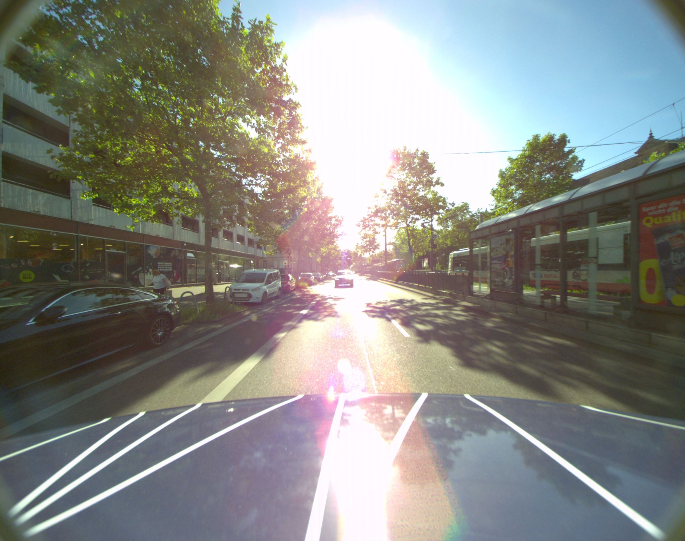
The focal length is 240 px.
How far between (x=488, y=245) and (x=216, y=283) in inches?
957

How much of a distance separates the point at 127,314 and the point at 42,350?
4.38 feet

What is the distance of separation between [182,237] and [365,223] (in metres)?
17.9

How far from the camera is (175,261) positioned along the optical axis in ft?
63.7

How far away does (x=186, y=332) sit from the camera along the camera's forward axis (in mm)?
6919

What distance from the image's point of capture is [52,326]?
328 centimetres

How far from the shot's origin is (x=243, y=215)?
12.5 meters

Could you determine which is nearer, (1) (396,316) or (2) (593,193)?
(2) (593,193)

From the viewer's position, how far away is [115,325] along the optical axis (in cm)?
423

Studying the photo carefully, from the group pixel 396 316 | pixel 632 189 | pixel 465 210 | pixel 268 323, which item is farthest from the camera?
pixel 465 210

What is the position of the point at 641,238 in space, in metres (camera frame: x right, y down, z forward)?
(4.97, -0.59, 4.02)

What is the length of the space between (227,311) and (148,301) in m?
3.57

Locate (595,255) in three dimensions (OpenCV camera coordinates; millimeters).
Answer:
(5055, -358, 4842)

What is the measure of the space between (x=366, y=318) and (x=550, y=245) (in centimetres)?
1273

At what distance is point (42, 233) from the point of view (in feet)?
37.0

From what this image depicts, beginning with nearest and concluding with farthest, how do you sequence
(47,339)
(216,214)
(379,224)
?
(47,339) → (216,214) → (379,224)

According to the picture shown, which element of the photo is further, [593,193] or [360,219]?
[360,219]

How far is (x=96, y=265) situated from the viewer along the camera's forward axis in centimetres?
1328

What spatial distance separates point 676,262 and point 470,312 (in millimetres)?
5177

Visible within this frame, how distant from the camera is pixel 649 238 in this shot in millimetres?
3926

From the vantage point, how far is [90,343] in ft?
12.3

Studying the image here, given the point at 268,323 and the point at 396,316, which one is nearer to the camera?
the point at 268,323

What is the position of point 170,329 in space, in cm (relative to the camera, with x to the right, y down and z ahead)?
(-402, 131, 557)
